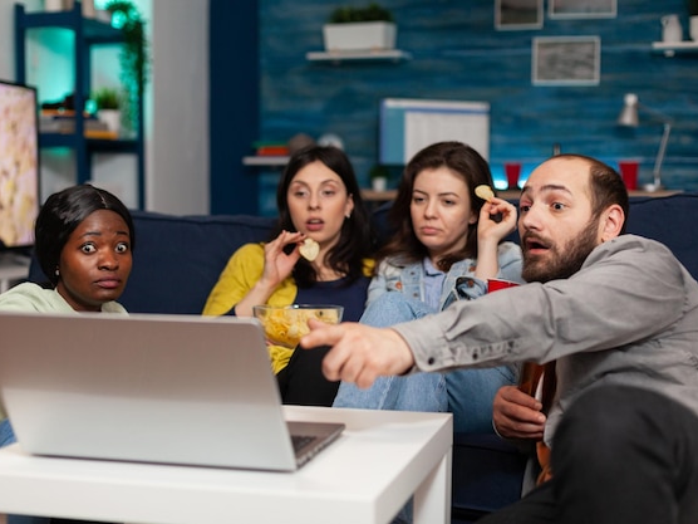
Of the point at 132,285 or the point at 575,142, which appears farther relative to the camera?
the point at 575,142

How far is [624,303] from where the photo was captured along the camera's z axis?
1498 millimetres

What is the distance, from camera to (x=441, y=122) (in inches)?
230

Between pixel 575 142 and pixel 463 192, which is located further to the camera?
pixel 575 142

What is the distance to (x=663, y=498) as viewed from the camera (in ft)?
3.99

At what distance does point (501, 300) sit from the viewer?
1411 mm

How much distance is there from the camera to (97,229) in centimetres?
211

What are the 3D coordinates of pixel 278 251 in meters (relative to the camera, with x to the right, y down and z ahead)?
(-0.19, -0.03, 2.69)

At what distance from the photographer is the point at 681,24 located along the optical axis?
5635mm

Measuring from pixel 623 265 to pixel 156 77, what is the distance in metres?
4.13

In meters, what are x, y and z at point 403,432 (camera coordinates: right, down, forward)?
(0.08, 0.25, 1.46)

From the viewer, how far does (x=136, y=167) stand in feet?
16.3

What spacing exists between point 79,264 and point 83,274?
0.02 meters

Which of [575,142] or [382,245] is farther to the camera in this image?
[575,142]

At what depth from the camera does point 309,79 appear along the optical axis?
624cm

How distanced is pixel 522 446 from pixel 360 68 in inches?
171

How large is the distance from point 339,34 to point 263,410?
16.3 ft

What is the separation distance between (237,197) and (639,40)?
8.39 feet

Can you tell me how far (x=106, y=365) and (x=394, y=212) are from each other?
168 centimetres

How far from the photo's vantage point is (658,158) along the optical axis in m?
5.66

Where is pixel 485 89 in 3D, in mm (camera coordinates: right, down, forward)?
(802, -1013, 5916)

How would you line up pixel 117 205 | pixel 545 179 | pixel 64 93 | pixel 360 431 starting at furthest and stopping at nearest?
pixel 64 93 > pixel 117 205 > pixel 545 179 > pixel 360 431

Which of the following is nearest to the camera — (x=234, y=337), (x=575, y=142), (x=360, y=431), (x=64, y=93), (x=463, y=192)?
(x=234, y=337)
